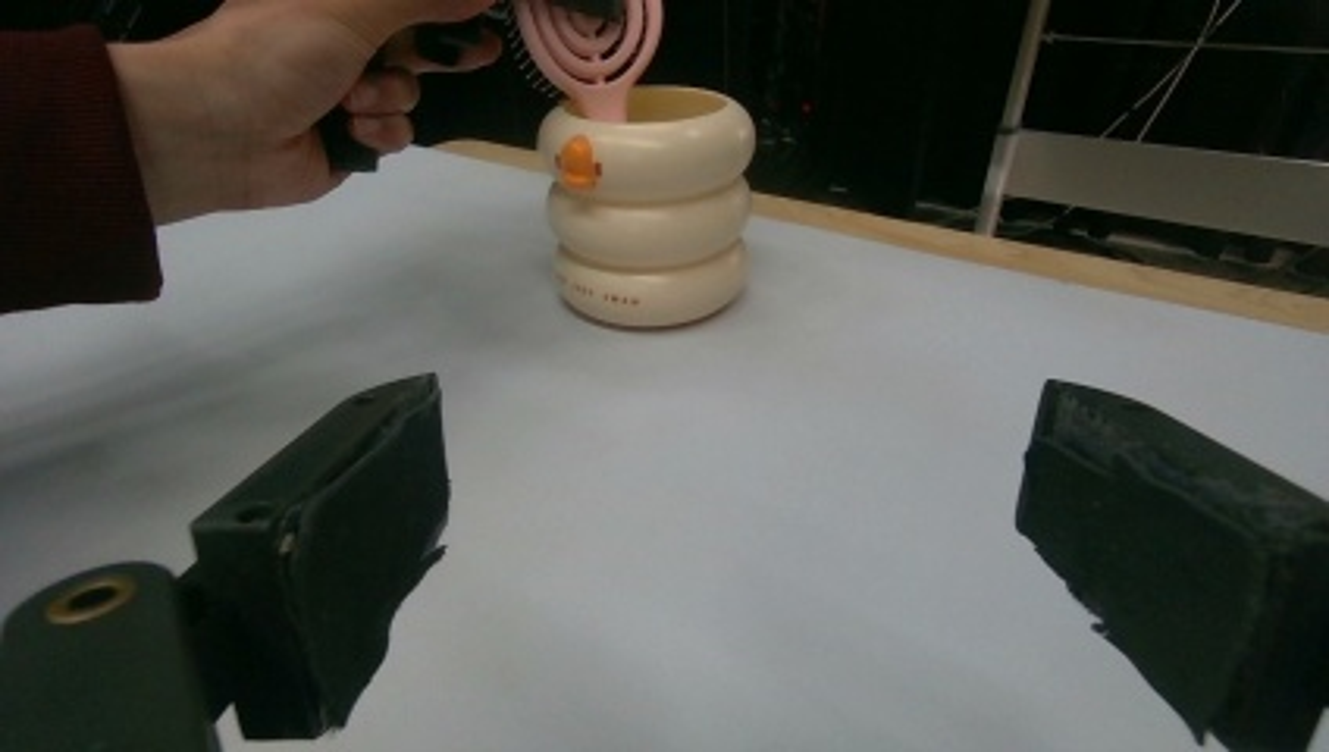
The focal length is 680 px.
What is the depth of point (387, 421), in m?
0.080
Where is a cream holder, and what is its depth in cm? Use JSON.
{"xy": [647, 208], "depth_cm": 30.4}
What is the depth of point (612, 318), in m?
0.334
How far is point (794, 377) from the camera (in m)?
0.302
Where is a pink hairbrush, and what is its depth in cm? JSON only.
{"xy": [593, 39], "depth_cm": 29.9}
